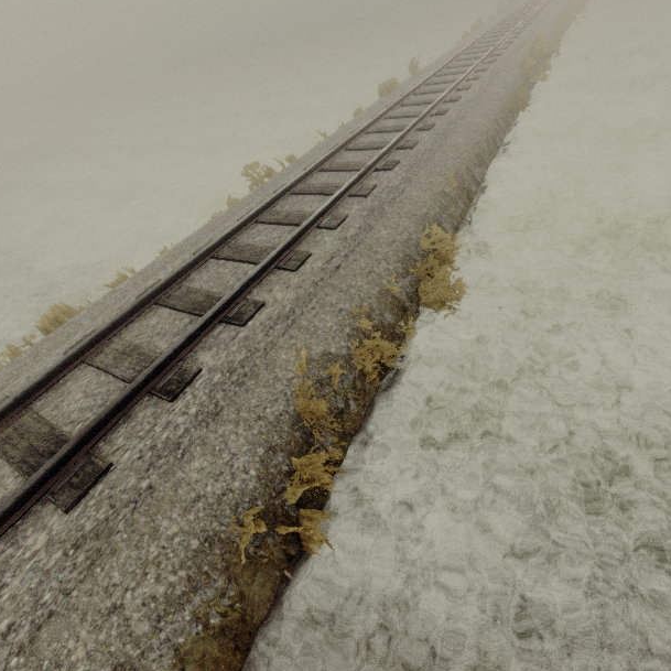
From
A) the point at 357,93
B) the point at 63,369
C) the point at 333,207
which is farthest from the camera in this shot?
the point at 357,93

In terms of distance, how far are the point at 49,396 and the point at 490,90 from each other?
15.2 metres

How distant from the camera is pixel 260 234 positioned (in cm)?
722

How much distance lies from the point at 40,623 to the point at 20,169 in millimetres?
28112

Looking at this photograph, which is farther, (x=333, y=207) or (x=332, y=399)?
(x=333, y=207)

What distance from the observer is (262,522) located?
335cm

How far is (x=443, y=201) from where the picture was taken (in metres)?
7.38

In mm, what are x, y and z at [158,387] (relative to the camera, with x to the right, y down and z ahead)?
(-2231, 654, 4454)

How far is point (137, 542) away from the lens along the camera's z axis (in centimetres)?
331

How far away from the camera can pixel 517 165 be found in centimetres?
1014

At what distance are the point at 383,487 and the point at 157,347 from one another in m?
3.69

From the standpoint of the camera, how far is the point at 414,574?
132 inches

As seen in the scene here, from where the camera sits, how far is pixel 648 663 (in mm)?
2668

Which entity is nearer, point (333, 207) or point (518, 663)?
point (518, 663)

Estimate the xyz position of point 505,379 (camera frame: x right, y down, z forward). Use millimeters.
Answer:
(2357, 613, 4864)

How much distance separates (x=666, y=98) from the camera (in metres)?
11.9

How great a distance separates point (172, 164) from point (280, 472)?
59.3 feet

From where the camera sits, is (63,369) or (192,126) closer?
(63,369)

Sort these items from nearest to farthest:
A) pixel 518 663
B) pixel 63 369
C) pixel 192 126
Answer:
pixel 518 663 → pixel 63 369 → pixel 192 126

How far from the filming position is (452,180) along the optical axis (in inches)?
310
